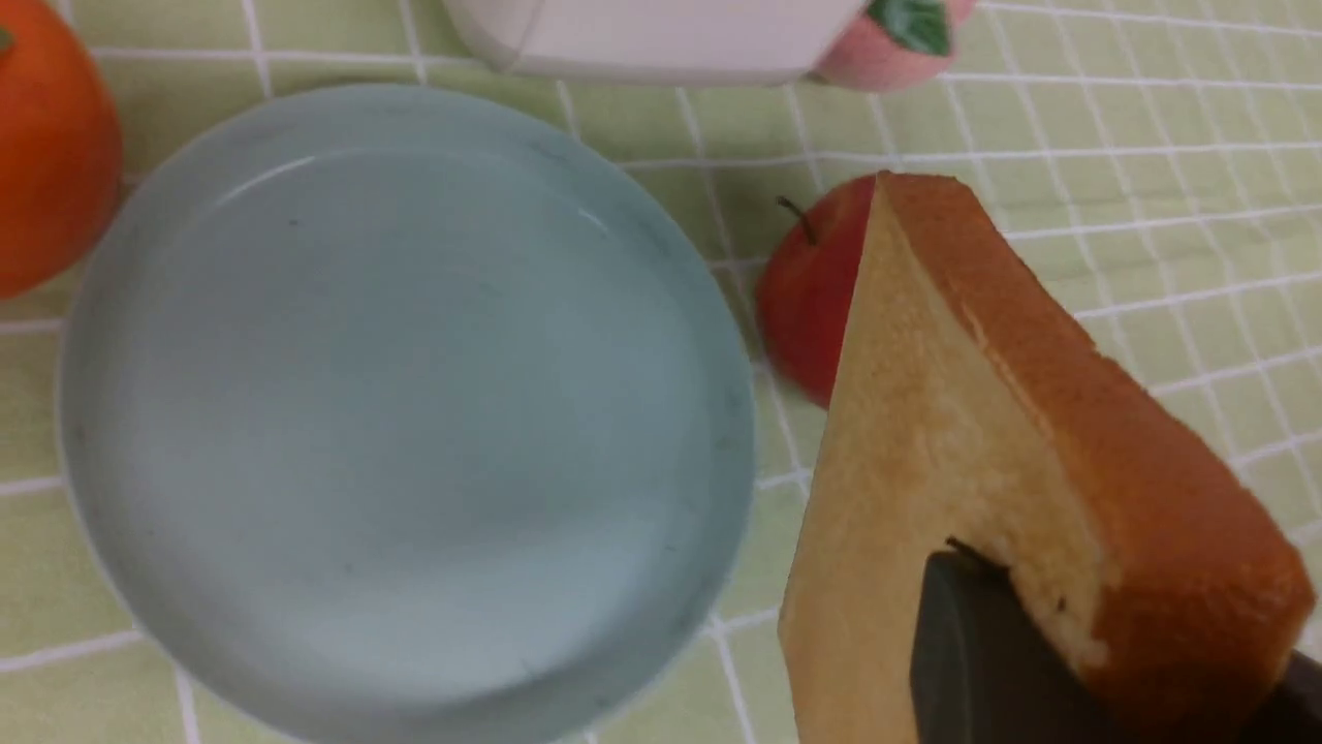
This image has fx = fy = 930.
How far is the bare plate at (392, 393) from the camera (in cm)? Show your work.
Real size ≈ 18.8 cm
Opposite edges: (58, 414), (753, 414)
Apparent size = 753 - 58 = 695 px
Distance = focal length × real size / apparent size = 930 × 18.8 / 695 = 25.2 cm
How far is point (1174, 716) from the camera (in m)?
0.087
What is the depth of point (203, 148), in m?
0.238
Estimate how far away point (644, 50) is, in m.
0.278
